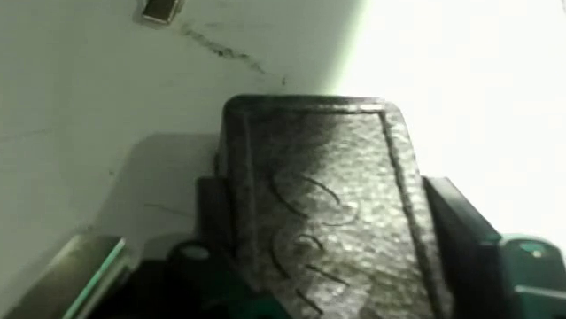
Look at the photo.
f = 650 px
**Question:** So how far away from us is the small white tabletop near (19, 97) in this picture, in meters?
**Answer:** 0.203 m

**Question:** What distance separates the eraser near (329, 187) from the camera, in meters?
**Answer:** 0.156 m

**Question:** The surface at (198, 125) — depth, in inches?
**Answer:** 8.1 in

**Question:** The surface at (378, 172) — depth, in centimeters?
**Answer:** 16.1 cm

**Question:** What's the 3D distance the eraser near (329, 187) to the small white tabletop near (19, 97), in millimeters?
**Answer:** 110 mm

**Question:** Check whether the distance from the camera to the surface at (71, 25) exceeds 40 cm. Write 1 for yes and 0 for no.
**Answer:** 0

